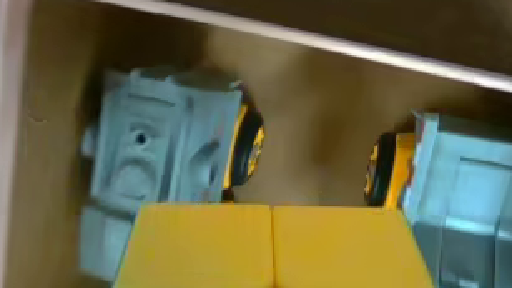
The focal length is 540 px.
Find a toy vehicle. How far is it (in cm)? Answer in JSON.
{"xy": [173, 144], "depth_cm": 18.4}
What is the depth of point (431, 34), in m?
0.231
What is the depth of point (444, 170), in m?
0.175
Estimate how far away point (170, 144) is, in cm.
18.4
